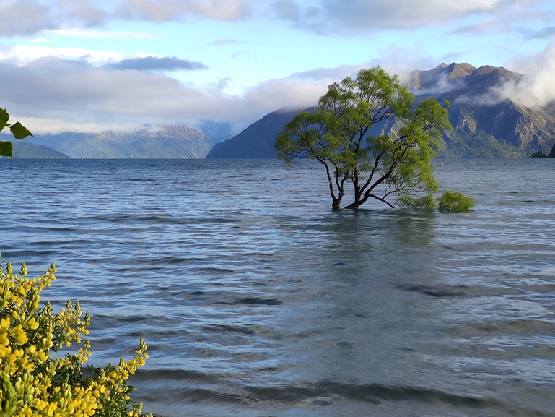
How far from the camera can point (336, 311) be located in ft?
57.8

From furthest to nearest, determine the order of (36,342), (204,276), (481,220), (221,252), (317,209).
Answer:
1. (317,209)
2. (481,220)
3. (221,252)
4. (204,276)
5. (36,342)

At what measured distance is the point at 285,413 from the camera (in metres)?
10.2

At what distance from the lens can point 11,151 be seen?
3.37m

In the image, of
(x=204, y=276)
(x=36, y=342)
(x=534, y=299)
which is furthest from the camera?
(x=204, y=276)

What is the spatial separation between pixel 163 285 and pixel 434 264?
11681 millimetres

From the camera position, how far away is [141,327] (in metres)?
15.5

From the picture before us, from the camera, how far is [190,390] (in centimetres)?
1138

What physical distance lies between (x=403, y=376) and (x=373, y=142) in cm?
3488

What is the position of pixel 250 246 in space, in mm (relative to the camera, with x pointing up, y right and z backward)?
(-1993, -1374, -31190)

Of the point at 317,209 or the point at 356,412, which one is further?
the point at 317,209

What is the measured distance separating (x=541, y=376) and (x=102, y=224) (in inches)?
1342

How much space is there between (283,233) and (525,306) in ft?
66.3

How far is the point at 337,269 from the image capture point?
973 inches

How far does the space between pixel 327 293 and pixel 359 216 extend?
26.1 metres

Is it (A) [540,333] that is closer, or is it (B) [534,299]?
(A) [540,333]

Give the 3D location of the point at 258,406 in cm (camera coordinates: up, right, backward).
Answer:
(-350, -33, -1053)

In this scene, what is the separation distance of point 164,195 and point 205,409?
66371 mm

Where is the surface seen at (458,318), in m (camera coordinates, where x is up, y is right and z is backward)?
(-3.09, 5.11, -16.51)

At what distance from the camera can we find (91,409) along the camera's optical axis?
3001 mm

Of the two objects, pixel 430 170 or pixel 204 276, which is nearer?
pixel 204 276

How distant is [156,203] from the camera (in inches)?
2441

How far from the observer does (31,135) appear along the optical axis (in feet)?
9.60
